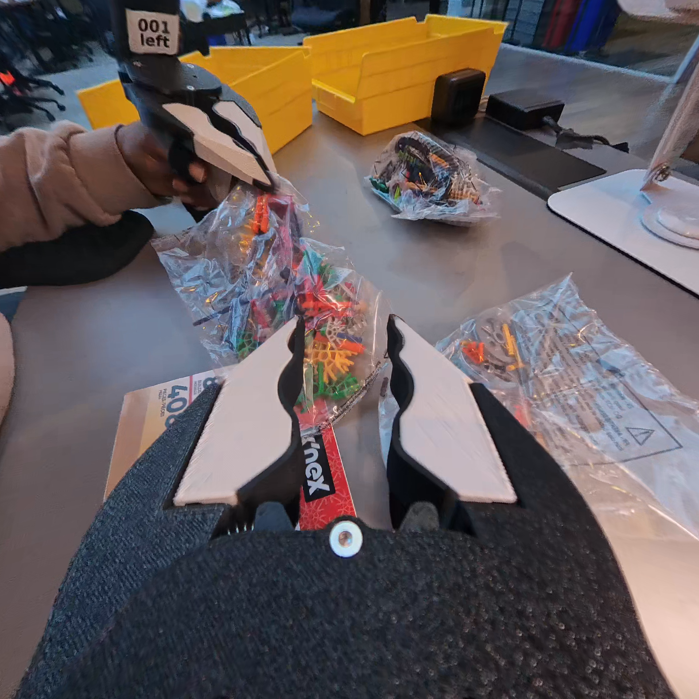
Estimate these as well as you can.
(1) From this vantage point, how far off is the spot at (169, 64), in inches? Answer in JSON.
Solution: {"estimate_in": 9.8}
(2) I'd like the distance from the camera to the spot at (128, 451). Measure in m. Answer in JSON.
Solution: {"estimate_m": 0.198}
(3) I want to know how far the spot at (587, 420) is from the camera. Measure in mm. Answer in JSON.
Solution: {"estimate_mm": 155}
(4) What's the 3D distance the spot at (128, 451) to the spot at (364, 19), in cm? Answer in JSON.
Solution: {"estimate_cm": 456.9}
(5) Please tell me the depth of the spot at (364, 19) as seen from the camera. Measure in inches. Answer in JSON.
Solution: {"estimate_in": 121.2}
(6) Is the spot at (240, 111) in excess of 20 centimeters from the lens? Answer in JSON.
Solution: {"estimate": true}
